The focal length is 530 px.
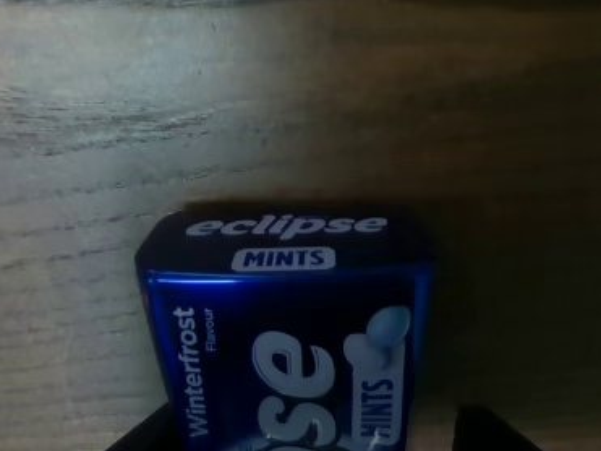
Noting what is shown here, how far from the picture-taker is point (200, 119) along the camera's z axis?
0.270 ft

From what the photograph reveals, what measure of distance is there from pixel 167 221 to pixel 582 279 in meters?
0.071

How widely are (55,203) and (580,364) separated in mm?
98

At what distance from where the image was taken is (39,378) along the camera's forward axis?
0.331ft

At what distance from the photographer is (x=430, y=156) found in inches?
3.27

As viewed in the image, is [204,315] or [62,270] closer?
[204,315]

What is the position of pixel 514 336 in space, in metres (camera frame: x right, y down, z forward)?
(0.039, 0.020, 0.095)

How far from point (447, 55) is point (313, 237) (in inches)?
1.32

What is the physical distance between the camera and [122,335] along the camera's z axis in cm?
9.7

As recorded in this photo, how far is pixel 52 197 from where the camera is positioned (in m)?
0.087

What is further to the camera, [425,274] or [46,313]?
[46,313]

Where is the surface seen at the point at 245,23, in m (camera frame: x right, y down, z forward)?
(-0.008, -0.029, 0.077)

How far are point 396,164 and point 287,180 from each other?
0.017m

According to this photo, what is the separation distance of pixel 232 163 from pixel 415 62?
32mm

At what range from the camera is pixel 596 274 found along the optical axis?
90mm

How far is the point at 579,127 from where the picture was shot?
3.17 inches

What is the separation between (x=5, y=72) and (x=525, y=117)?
0.078 meters

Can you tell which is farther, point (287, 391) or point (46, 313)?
point (46, 313)

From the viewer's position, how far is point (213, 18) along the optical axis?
7.7 centimetres

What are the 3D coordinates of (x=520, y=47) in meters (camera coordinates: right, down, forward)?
(0.032, -0.026, 0.077)

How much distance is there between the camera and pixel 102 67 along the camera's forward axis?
80mm
